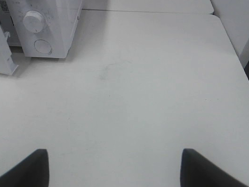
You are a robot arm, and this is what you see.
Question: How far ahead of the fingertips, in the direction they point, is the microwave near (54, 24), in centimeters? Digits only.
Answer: 38.4

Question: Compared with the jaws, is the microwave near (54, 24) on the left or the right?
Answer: left

